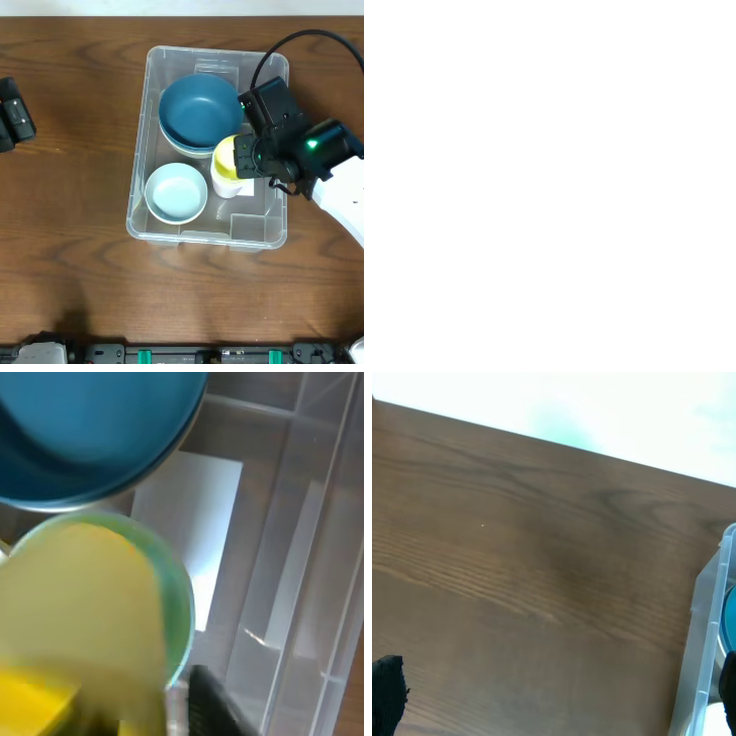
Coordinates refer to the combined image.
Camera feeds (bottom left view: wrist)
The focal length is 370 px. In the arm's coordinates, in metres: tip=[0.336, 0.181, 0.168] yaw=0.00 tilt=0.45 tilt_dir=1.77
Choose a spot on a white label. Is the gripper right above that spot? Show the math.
White label: at (185, 517)
Going straight down, the gripper lands at: (175, 611)
Offset right in the picture ≈ 0.008 m
Offset up in the picture ≈ 0.069 m
Picture right, in the arm's axes = (cos(yaw), sin(yaw)) = (cos(0.00), sin(0.00)) = (1.000, 0.000)
Picture up, in the arm's axes = (-sin(yaw), cos(yaw)) = (0.000, 1.000)
Move = offset right × picture right + offset up × picture up = 0.008 × (1.000, 0.000) + 0.069 × (0.000, 1.000) = (0.008, 0.069) m
Target = tip + move = (0.336, 0.181) + (0.008, 0.069) = (0.344, 0.250) m
Length of the move = √(0.008² + 0.069²) = 0.069 m
Lined up (within 0.02 m)? 0.069 ≥ 0.02, so no
